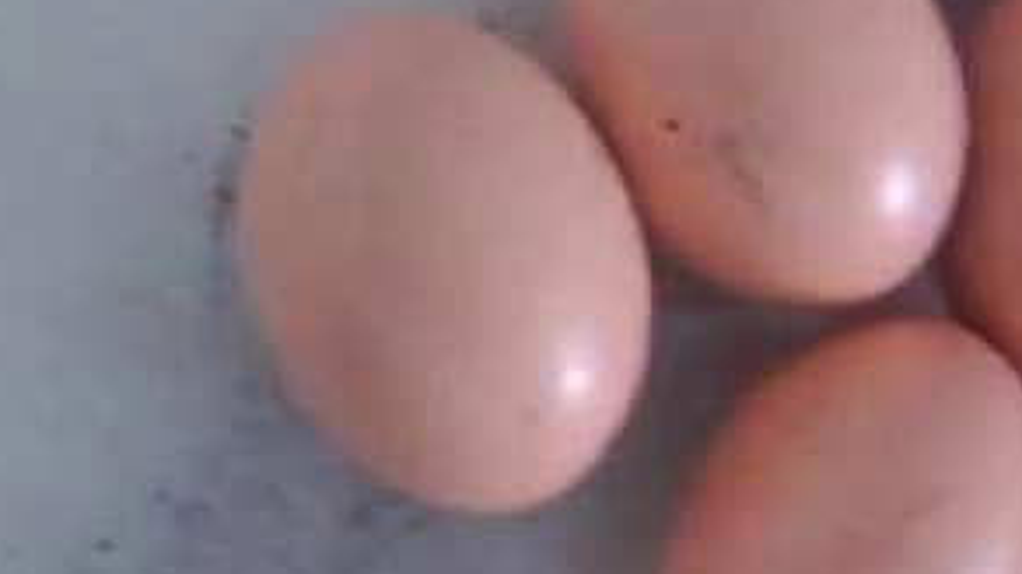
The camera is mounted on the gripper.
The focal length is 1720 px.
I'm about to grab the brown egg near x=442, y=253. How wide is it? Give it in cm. 4.2
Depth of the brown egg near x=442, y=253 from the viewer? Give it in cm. 17.7
